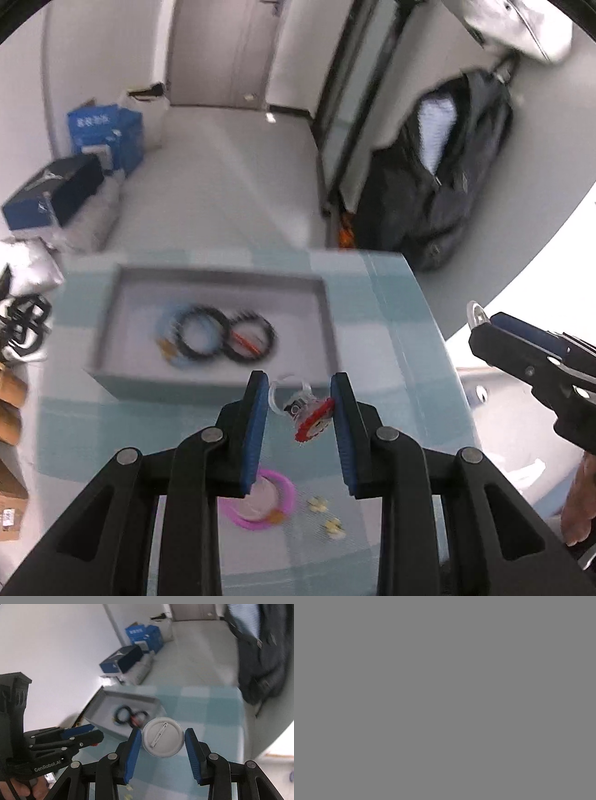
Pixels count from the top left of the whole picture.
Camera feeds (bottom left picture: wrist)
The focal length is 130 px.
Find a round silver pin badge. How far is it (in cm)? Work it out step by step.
Position in the image: (163, 737)
Edge pixels: (163, 716), (163, 758)
Size in the image = 758 − 716 = 42 px
Real size ≈ 4.0 cm
Depth = focal length × real size / size in the image = 130 × 4.0 / 42 = 12.4 cm
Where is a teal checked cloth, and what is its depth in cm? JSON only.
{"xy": [202, 703], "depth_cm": 29.5}
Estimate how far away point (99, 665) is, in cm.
108.2
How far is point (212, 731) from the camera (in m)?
0.24
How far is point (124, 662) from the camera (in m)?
1.02
